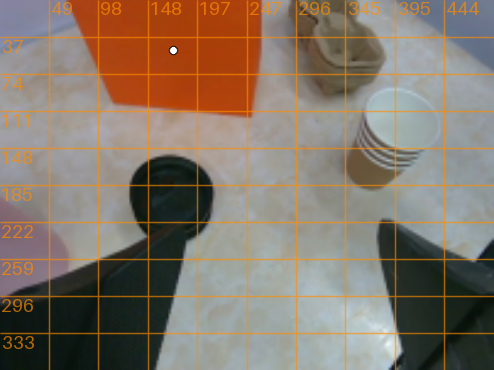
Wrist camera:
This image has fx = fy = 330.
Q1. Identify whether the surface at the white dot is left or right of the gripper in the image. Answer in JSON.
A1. {"value": "left"}

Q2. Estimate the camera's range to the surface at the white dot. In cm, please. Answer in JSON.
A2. {"value_cm": 40.9}

